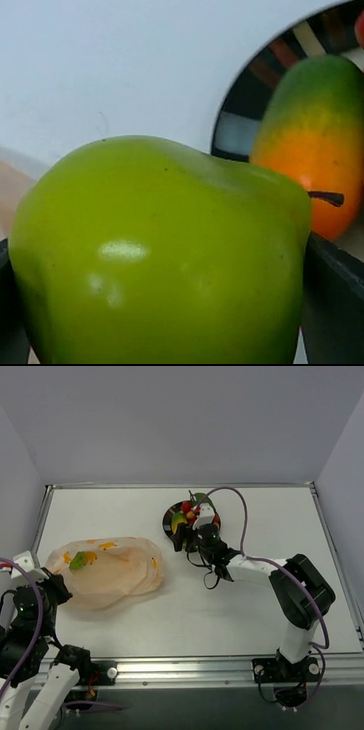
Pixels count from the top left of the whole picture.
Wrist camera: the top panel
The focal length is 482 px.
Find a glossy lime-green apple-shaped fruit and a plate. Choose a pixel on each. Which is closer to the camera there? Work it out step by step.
Glossy lime-green apple-shaped fruit: pixel (165, 297), depth ≈ 9.1 cm
Plate: pixel (269, 78), depth ≈ 31.1 cm
Compare the depths: 9.1 < 31.1
Closer to the camera: glossy lime-green apple-shaped fruit
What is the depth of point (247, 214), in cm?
10.2
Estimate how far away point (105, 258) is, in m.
0.093
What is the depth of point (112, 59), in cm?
39.2
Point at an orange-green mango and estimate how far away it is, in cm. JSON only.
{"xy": [314, 132], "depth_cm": 23.5}
